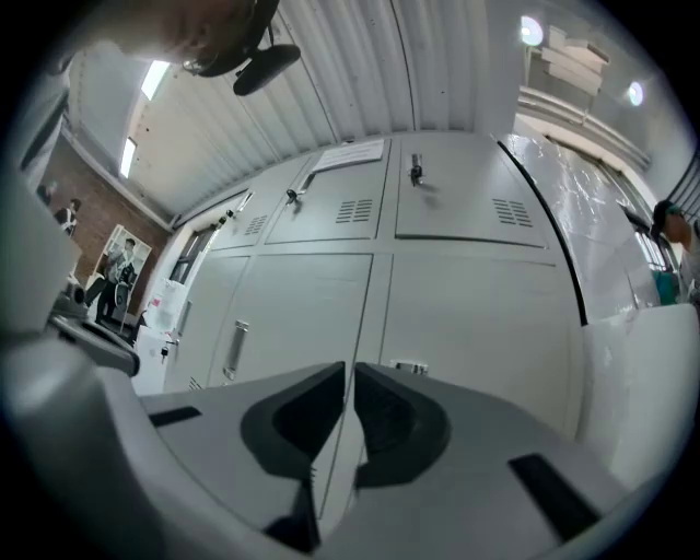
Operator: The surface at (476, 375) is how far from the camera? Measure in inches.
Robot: 5.6 inches
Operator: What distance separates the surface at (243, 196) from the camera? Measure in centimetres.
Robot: 55.8 centimetres
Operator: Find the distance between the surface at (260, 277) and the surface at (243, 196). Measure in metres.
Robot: 0.495 metres
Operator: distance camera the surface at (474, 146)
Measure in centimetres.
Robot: 30.8 centimetres
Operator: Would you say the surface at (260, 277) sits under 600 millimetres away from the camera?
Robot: Yes
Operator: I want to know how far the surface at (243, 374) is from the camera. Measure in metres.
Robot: 0.226 metres
